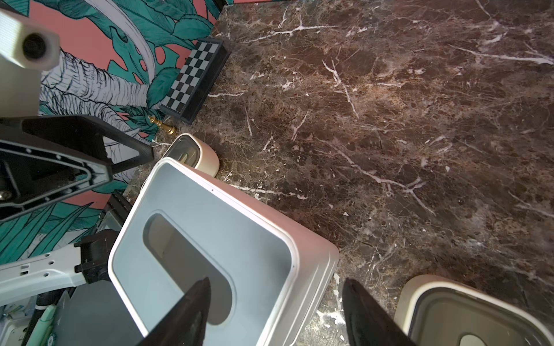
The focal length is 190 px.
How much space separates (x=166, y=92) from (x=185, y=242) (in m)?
0.685

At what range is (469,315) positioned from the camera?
7.89 inches

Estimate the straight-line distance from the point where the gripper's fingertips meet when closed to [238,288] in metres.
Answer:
0.045

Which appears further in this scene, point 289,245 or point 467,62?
point 467,62

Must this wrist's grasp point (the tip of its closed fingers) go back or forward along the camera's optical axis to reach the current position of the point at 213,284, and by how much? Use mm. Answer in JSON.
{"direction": "forward", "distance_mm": 42}

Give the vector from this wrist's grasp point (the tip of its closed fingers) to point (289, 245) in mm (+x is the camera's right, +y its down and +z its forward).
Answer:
(9, -11, 27)

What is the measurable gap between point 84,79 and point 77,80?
15 mm

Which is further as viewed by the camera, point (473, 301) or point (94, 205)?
point (94, 205)

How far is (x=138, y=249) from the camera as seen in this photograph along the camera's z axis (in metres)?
0.181

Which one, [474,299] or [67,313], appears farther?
[67,313]

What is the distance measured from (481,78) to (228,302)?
46.6 centimetres

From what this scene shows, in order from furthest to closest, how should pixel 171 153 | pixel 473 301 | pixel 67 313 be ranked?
1. pixel 67 313
2. pixel 171 153
3. pixel 473 301

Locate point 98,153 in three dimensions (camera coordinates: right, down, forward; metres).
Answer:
(-0.177, -0.023, 0.196)

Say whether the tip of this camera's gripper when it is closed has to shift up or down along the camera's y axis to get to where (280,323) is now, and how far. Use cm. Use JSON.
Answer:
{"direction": "down", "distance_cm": 3.4}

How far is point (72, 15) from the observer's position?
454 millimetres

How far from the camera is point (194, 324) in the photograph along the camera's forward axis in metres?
0.078

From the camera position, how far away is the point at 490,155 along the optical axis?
0.923 ft

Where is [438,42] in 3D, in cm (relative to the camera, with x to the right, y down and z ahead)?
(29.9, -23.1, 35.4)

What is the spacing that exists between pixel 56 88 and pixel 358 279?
769mm

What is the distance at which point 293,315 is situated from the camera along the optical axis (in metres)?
0.149

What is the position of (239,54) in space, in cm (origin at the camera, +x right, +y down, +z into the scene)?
(-10.2, -34.1, 57.5)

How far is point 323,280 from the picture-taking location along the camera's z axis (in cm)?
23.1

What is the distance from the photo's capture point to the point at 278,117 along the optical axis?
0.456 metres

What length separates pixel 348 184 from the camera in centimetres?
35.0

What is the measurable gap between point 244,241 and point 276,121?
1.176ft

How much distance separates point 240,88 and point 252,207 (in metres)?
0.470

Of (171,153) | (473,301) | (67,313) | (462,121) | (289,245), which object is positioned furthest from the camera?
(67,313)
